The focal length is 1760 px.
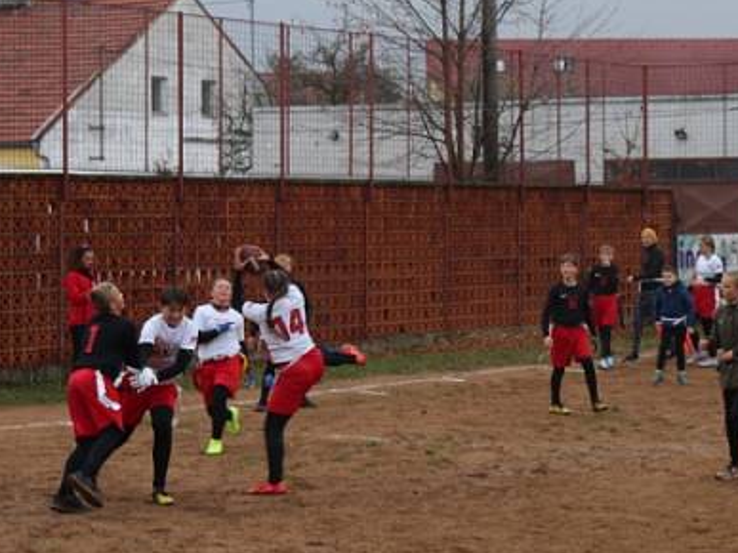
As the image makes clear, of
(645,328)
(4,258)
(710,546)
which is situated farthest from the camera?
(645,328)

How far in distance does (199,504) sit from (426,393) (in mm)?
8452

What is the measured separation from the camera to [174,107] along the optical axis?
2417 centimetres

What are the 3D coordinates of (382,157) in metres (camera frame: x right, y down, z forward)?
(0.21, -1.92, 28.48)

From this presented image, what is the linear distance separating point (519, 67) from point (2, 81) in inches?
518

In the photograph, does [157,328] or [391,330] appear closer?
[157,328]

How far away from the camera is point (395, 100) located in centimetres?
2930

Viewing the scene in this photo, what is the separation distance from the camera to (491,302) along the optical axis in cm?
3060

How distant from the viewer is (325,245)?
27.0 m

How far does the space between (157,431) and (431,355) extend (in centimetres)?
1477

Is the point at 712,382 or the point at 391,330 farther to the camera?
the point at 391,330

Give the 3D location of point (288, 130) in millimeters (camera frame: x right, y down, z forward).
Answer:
(-1182, -2158, 26168)

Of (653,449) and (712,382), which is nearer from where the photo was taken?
(653,449)

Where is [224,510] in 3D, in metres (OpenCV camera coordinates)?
(-1.04, 1.69, 13.03)

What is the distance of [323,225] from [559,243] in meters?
6.83

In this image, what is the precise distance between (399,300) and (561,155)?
725cm

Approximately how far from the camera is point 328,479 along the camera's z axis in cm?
1452

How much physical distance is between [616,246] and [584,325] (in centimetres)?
1488

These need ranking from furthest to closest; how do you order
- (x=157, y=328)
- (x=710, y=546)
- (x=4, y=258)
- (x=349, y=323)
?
1. (x=349, y=323)
2. (x=4, y=258)
3. (x=157, y=328)
4. (x=710, y=546)

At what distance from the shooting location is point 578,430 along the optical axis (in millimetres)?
17855

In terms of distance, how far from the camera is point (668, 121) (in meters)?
40.5

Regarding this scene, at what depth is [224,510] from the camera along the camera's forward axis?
13.0 m

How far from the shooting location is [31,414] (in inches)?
773
